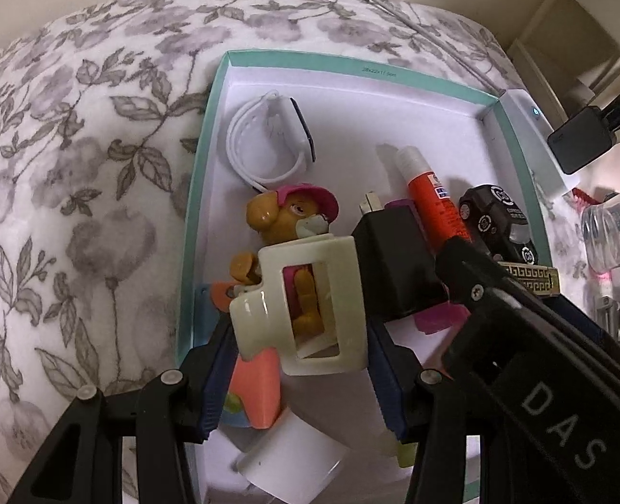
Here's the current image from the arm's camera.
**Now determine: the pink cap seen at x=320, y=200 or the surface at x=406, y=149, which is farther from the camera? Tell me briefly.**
The surface at x=406, y=149, it's more distant.

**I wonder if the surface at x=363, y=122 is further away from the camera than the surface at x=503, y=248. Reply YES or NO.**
YES

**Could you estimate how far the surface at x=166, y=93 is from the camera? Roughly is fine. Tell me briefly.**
The camera is 7 inches from the surface at x=166, y=93.

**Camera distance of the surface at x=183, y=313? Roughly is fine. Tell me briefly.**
It's 5 inches away.

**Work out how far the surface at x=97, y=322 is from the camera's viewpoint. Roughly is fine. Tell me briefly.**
5 inches.

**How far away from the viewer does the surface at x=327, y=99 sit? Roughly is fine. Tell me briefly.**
Looks like 8 inches.

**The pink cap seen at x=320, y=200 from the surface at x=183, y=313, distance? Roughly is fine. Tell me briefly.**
The distance is about 3 inches.

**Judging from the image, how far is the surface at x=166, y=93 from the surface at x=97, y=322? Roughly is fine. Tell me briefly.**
approx 7 inches

